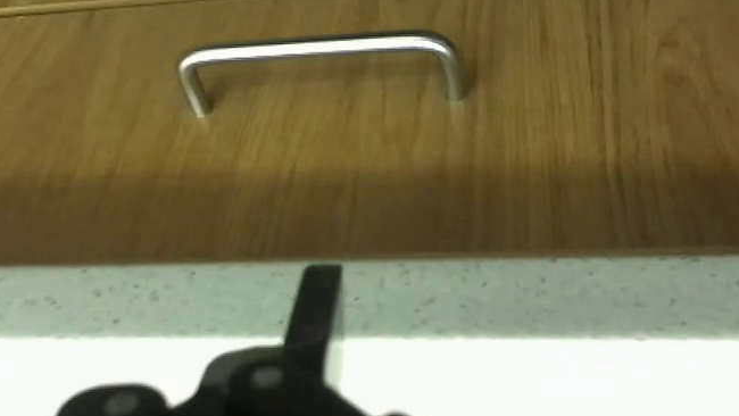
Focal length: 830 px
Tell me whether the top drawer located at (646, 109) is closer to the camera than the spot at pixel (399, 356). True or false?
False.

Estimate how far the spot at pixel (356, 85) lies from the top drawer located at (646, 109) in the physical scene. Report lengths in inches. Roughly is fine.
4

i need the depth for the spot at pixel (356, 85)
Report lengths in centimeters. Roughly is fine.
34

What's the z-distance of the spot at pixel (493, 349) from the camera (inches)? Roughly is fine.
9

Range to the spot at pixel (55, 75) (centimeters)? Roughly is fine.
38

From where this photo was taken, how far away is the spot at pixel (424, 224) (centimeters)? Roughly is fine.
28

